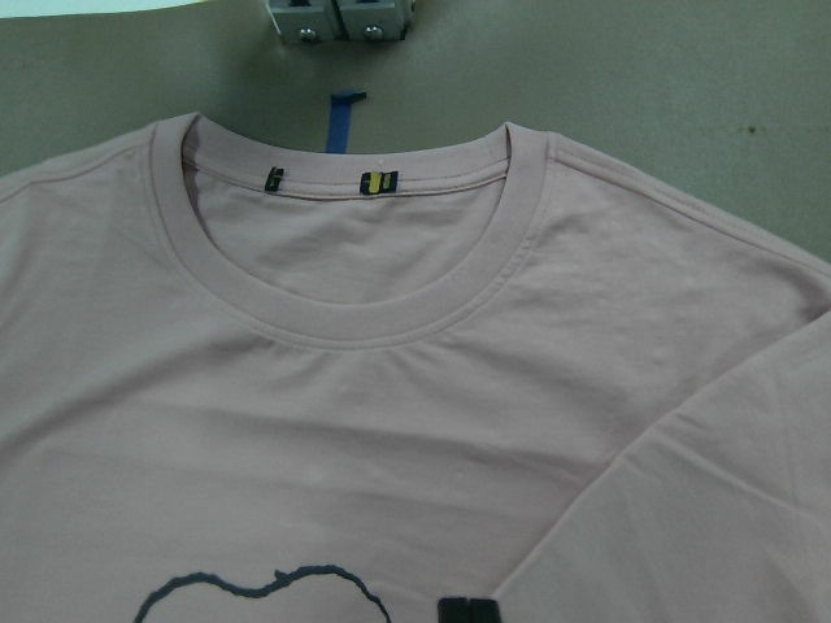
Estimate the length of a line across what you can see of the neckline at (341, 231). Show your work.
Actual span ≈ 17.2 cm
Endpoints: (162, 226), (532, 238)
Span in pixels = √((532 - 162)² + (238 - 226)²) = 370 px
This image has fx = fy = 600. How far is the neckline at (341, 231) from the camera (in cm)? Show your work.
Distance = focal length · actual span / span in pixels = 600 · 17.2 / 370 = 27.9 cm
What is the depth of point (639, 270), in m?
0.25
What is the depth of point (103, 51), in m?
0.32
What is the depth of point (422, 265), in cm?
26.1
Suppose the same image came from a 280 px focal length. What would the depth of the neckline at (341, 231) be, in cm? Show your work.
Distance = focal length · actual span / span in pixels = 280 · 17.2 / 370 = 13.0 cm
